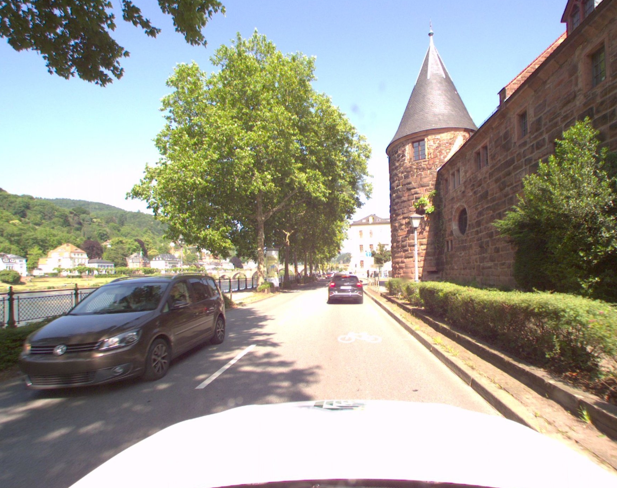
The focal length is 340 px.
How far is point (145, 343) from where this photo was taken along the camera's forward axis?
17.2ft

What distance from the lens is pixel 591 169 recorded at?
804cm

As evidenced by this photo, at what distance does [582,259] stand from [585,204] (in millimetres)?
1472

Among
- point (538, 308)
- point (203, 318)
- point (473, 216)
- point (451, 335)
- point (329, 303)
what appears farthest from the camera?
point (473, 216)

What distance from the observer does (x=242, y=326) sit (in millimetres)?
10478

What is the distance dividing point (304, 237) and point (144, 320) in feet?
158

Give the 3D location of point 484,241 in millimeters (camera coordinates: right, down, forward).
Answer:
(9514, -135, 17810)

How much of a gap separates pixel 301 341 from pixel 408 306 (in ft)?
17.8

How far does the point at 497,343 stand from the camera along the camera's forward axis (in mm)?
5279

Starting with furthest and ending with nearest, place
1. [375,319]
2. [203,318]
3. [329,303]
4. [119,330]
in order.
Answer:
[329,303] > [375,319] > [203,318] > [119,330]

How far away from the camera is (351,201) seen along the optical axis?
29.6 metres

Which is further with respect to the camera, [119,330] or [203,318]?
[203,318]

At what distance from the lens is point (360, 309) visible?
14.4 meters

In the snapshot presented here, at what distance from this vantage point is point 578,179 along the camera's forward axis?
26.3 feet

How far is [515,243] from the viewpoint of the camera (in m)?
12.1

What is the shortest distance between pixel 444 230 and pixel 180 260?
59.4ft

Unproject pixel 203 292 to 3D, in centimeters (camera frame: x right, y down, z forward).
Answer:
(-231, 108, 775)

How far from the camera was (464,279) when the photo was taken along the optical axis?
67.2 ft

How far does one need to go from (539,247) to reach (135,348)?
1127cm

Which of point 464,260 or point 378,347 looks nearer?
point 378,347

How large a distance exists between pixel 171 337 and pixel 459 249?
20022mm

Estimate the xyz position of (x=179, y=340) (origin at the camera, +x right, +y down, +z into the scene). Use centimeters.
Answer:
(-220, 165, 597)

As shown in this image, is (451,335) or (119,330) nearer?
(119,330)
